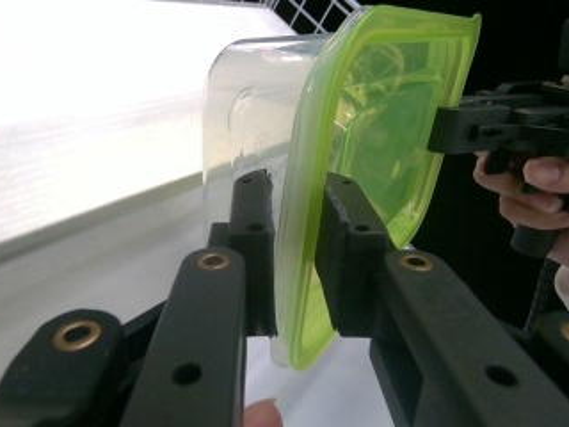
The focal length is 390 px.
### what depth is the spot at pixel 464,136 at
The spot at pixel 464,136 sits about 21.2 centimeters away.

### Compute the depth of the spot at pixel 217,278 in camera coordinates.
Around 6.8 centimeters.

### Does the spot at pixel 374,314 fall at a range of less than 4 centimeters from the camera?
no

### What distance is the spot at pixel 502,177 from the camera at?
The camera is 25.7 centimeters from the spot at pixel 502,177.

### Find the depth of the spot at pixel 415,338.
It's roughly 6.2 centimeters from the lens.

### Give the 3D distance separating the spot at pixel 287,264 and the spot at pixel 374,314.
roughly 2.9 centimeters

